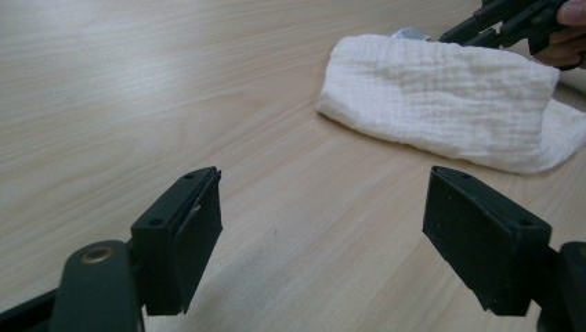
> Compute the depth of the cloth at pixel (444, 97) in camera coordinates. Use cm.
22.5 cm
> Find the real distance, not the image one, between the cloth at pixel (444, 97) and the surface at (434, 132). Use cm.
2.9 cm
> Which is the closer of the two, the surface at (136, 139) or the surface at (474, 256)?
the surface at (474, 256)
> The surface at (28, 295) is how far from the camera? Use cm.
11.5 cm
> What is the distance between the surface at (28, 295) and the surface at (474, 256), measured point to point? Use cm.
15.6 cm
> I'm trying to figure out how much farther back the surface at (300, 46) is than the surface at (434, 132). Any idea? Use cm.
5.6 cm
